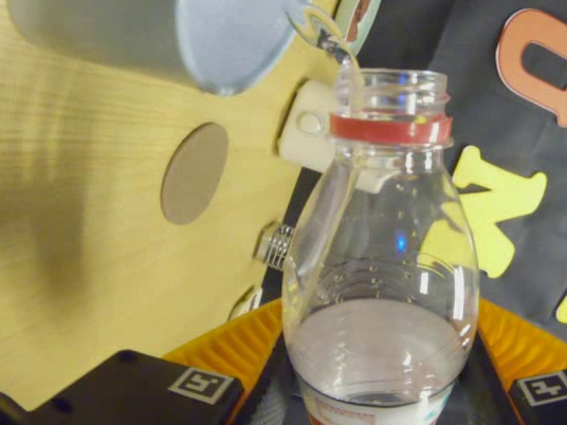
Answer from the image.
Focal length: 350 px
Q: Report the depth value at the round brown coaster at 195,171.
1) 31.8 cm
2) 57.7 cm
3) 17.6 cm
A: 1
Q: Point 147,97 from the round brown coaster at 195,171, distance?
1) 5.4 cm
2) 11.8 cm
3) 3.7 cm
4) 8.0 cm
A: 2
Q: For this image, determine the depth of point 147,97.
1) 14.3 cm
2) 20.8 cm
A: 2
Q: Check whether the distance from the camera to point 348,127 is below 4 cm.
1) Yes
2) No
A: 2
